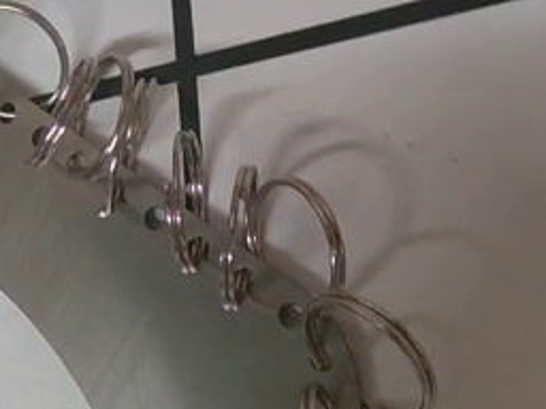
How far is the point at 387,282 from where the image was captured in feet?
0.430

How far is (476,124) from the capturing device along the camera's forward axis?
129 mm

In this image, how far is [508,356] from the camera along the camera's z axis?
0.122 m

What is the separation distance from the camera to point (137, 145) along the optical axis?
153 millimetres

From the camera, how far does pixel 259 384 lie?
137mm

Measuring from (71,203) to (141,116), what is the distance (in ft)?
0.069

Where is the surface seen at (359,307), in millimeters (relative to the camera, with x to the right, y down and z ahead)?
(13, 15, 124)

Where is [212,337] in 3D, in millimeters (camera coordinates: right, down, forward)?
(-10, 22, 141)

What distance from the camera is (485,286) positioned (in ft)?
0.410

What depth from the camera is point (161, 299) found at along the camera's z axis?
0.480ft

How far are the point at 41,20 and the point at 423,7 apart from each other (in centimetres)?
7.5

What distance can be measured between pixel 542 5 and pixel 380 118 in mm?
30

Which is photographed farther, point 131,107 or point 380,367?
point 131,107

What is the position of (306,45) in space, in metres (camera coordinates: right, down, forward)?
(0.006, -0.027, 0.143)

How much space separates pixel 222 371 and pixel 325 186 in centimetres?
3.5

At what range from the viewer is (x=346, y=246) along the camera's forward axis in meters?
0.134

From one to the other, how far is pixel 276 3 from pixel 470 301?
6.1 cm

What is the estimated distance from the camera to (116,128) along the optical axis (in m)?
0.154

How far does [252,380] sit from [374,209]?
0.112 feet
